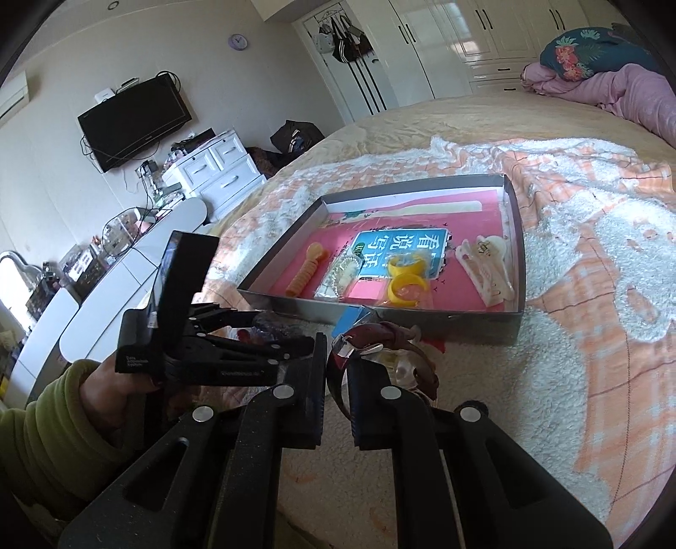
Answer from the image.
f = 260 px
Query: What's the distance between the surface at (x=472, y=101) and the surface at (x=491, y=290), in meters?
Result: 1.294m
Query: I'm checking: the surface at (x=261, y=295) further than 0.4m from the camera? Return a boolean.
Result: false
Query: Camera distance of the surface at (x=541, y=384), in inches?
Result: 4.7in
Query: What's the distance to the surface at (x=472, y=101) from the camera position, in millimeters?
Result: 936mm
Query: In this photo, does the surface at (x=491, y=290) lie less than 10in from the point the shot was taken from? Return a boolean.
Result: true
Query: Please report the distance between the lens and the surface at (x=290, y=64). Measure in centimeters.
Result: 224.4cm
